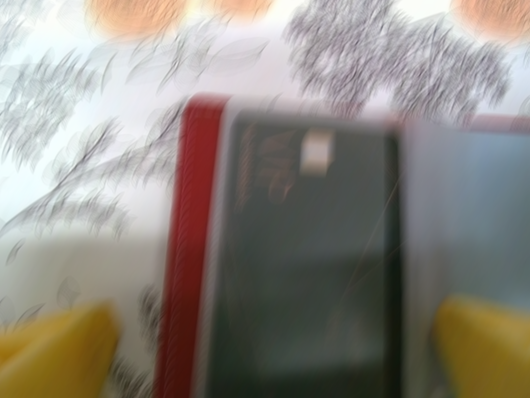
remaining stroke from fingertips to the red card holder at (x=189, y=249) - 0.9 cm
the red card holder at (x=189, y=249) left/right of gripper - left
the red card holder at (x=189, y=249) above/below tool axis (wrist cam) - 1.8 cm up
